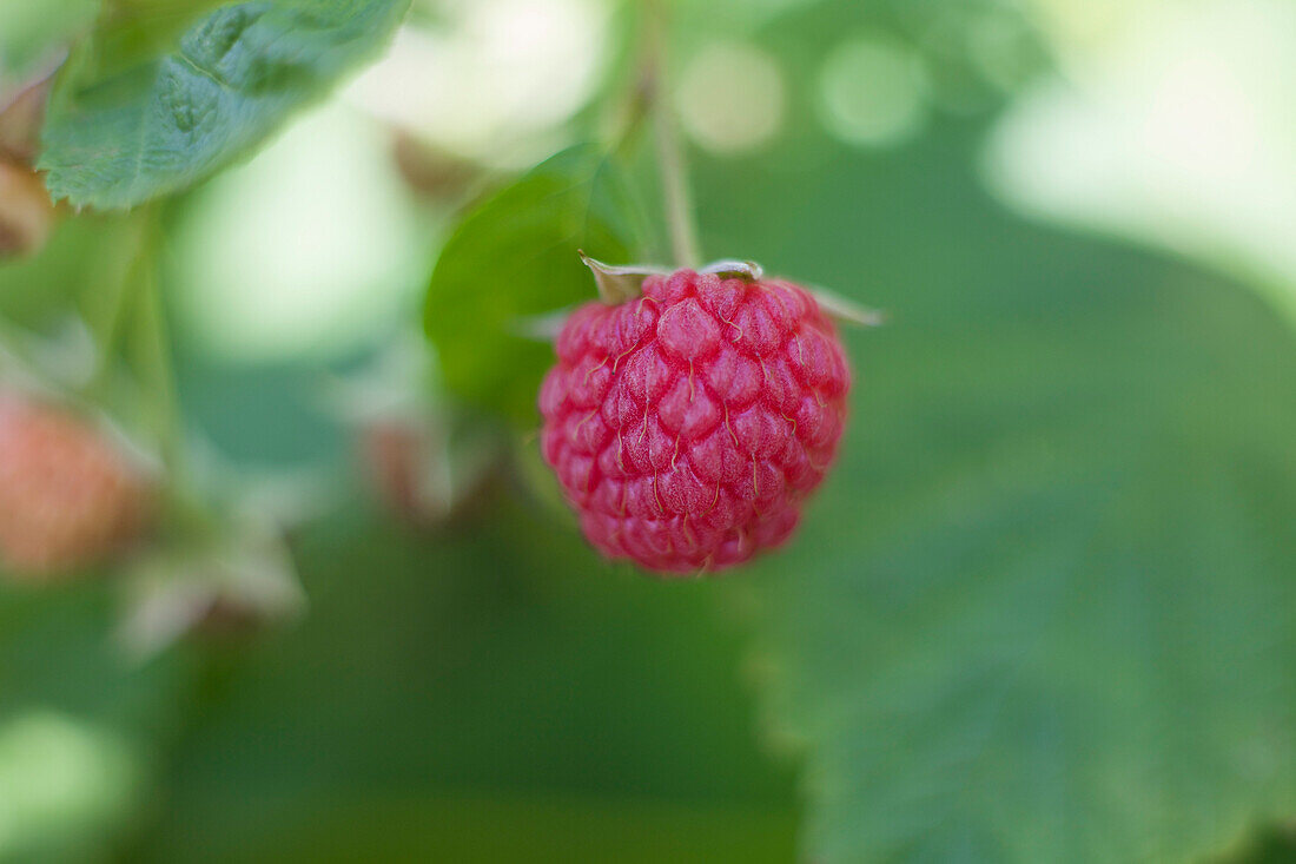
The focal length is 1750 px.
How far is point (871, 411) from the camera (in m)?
0.155
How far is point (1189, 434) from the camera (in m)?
0.151
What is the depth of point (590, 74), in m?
0.159
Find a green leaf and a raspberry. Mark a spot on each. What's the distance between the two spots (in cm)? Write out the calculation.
Green leaf: at (522, 275), depth ≈ 11.5 cm
Raspberry: at (695, 417), depth ≈ 10.5 cm
Offset in the image plane ≈ 1.5 cm
Depth offset = 11.5 − 10.5 = 1.0 cm
Straight-line distance = √(offset in the image plane² + depth offset²) = √(1.5² + 1.0²) = 1.8 cm
